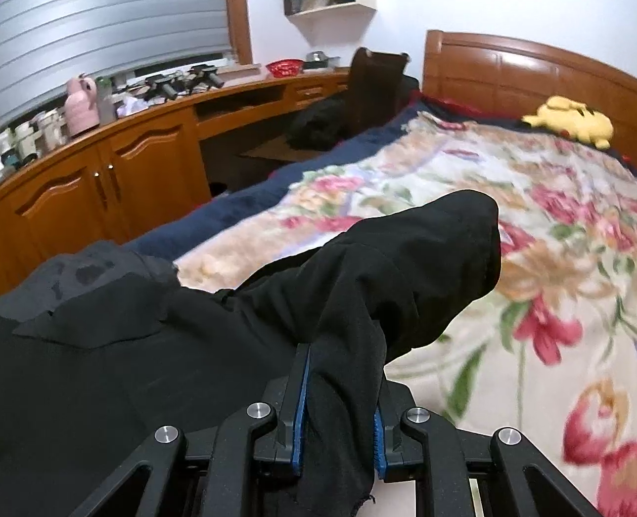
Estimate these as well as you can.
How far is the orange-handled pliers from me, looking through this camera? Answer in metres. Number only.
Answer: not in view
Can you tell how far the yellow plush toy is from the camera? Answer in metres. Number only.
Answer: 0.920
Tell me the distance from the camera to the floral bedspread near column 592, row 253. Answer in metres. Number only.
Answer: 0.379
